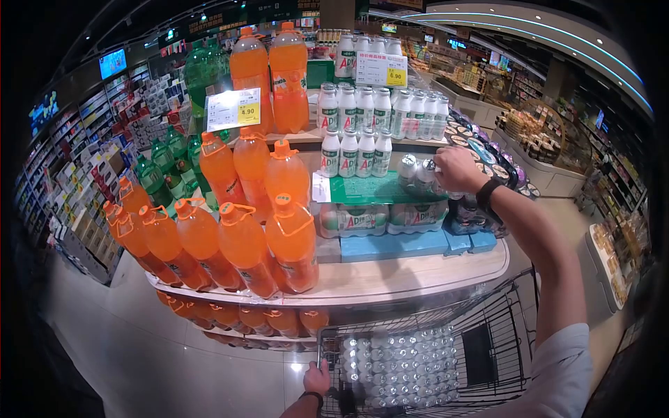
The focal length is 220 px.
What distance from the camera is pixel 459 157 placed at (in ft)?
1.202

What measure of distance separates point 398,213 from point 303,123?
382 millimetres

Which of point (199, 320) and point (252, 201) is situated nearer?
point (252, 201)

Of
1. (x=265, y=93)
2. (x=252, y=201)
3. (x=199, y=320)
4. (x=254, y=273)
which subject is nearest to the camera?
(x=254, y=273)

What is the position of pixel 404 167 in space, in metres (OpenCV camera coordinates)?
(0.154, -0.094, 0.480)

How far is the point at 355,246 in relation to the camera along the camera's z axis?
62.9cm

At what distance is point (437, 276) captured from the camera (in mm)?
595

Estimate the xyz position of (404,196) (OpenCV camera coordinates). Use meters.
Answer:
(0.180, -0.032, 0.567)

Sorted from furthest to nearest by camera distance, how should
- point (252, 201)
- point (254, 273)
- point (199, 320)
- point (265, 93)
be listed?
point (199, 320) > point (252, 201) > point (265, 93) > point (254, 273)

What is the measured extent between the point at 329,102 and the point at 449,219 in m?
0.538

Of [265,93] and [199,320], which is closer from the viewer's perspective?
[265,93]

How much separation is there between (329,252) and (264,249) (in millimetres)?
229

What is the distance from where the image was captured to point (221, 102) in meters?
0.436

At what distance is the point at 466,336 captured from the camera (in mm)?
682

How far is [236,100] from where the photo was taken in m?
0.441

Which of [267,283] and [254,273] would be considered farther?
[267,283]

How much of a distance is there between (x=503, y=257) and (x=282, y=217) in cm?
82.2

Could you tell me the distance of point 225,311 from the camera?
2.038 ft

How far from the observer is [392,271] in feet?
2.043

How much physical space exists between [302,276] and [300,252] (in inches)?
3.93

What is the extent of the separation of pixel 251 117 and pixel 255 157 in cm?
10.2

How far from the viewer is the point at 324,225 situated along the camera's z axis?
24.06 inches

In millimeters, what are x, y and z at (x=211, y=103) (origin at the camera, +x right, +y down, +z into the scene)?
(-323, -268, 431)
